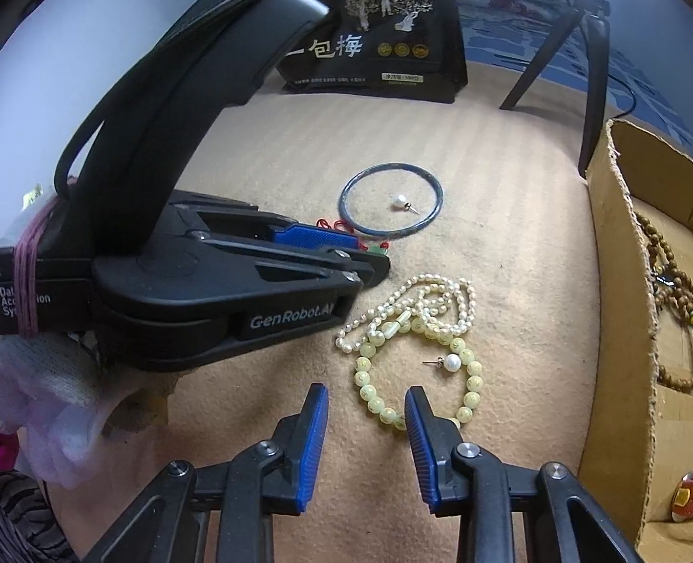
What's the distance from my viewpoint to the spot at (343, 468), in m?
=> 0.120m from the camera.
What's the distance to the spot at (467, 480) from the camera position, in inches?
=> The depth is 2.4in.
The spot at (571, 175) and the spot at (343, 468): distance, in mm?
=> It's about 267mm.
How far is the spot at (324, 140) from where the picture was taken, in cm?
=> Roughly 25.8cm from the viewpoint.
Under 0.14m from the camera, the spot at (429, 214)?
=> no
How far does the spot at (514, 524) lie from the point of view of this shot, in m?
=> About 0.087m from the camera.
